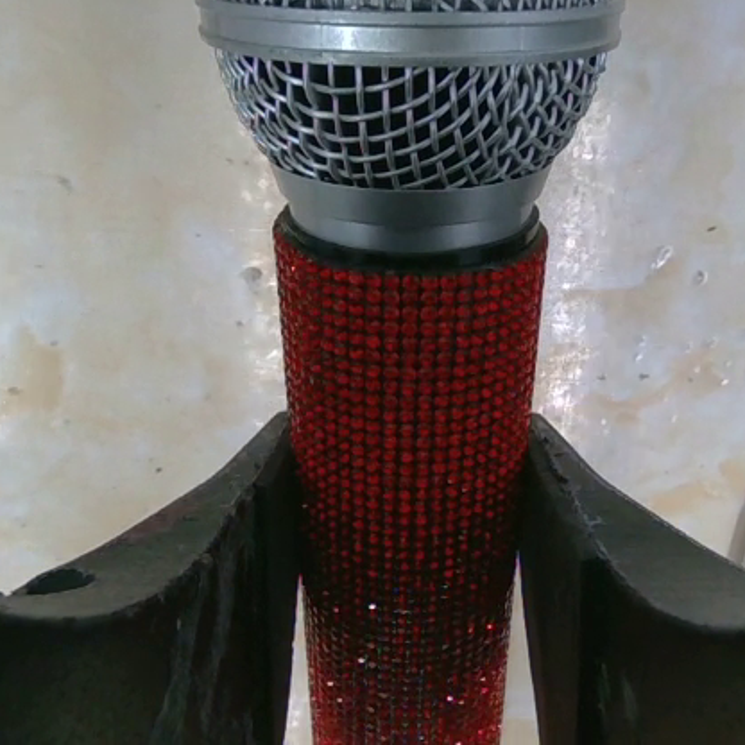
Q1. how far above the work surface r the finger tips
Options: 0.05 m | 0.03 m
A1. 0.03 m

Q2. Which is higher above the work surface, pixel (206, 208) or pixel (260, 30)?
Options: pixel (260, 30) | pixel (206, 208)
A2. pixel (260, 30)

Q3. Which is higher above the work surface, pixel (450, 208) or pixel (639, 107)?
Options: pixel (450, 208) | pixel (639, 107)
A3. pixel (450, 208)

